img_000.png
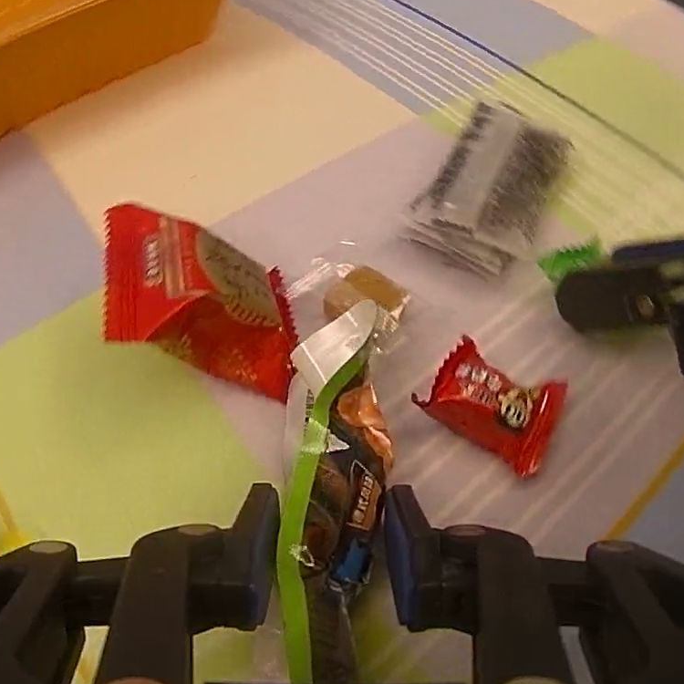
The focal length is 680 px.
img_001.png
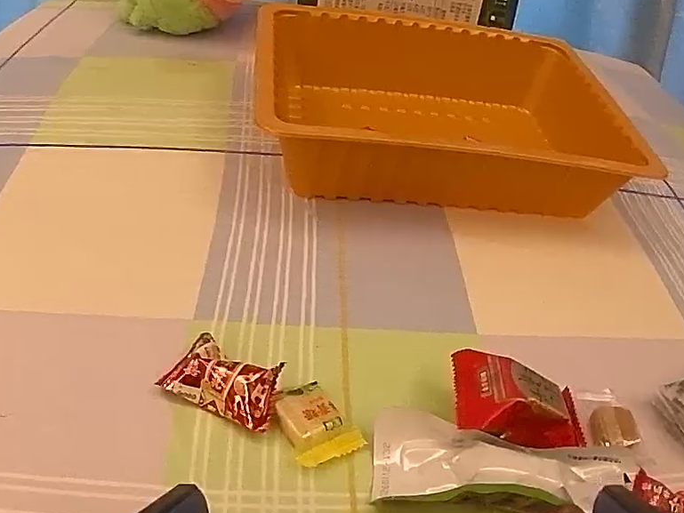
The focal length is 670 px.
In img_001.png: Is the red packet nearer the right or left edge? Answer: right
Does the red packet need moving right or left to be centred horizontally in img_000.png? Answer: right
